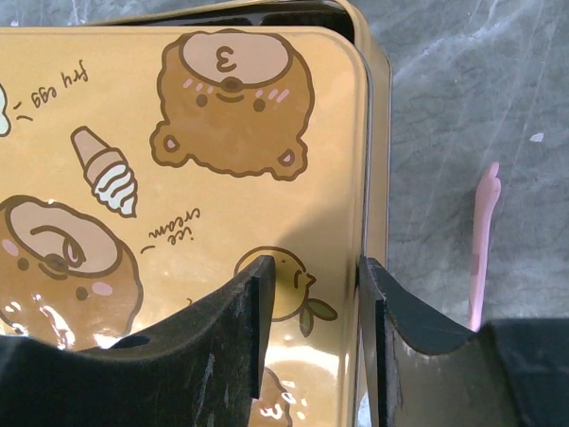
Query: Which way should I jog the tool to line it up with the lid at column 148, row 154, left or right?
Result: Left
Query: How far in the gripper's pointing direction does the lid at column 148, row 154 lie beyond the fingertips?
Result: 3.4 cm
